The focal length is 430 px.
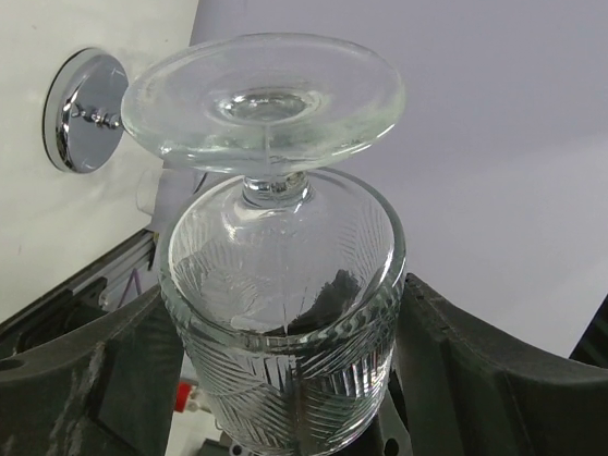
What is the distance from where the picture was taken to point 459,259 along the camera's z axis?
2.853 ft

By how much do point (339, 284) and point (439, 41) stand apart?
2.580 ft

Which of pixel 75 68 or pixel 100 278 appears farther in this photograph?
pixel 100 278

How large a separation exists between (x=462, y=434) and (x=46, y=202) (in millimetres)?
540

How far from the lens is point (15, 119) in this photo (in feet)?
1.34

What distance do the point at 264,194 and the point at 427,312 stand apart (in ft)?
0.17

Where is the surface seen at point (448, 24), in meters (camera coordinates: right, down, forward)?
(0.262, -0.369, 0.757)

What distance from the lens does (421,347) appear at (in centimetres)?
10.0

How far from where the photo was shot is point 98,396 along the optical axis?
0.222ft

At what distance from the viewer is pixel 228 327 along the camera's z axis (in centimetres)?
10.1

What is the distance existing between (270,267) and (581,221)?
0.93 meters

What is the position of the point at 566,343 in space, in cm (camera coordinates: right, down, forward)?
(58.1, 25.6, 91.9)

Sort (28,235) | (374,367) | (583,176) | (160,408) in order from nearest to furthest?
(160,408)
(374,367)
(28,235)
(583,176)

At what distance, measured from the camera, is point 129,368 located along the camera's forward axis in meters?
0.08

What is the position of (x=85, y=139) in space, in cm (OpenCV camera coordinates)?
(-25.3, -10.2, 50.0)

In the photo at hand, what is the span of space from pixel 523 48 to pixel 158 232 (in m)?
0.80

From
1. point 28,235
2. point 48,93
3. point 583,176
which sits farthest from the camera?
point 583,176

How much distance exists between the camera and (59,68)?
17.54 inches

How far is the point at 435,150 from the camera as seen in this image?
31.87 inches

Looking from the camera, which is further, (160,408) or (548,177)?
(548,177)

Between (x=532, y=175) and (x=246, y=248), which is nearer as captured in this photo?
(x=246, y=248)

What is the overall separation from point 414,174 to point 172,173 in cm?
48.7

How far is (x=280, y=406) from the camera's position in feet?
0.38
